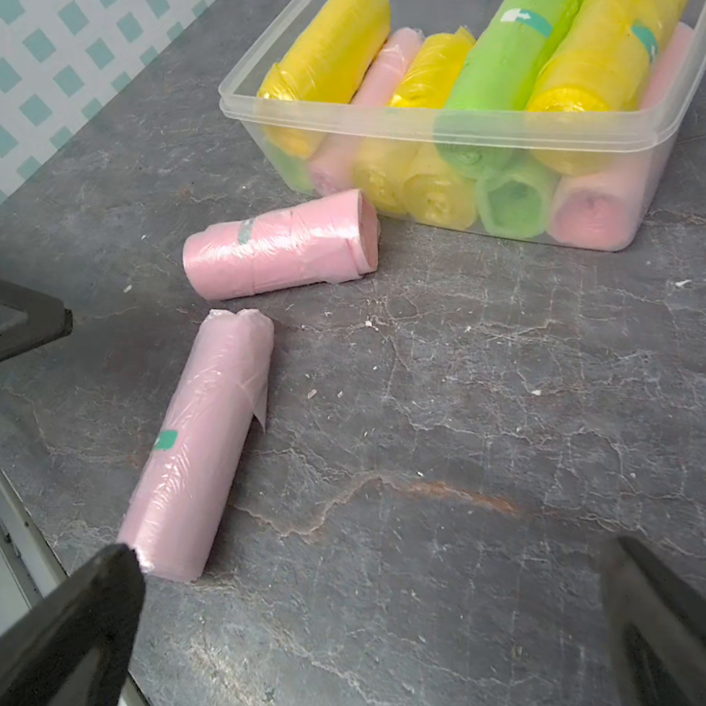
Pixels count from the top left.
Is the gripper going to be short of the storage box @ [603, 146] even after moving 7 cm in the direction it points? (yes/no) Yes
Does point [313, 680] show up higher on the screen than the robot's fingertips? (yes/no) No
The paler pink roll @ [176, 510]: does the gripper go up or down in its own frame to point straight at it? Down
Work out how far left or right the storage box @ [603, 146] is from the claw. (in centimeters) 10.3 cm right
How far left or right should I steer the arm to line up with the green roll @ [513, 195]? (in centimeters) 8.2 cm right
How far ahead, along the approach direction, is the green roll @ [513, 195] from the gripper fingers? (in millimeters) About 212 mm
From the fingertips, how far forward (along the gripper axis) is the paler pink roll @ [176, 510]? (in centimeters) About 11.2 cm
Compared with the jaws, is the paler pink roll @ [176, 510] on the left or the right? Left
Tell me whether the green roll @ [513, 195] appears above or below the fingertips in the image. Above
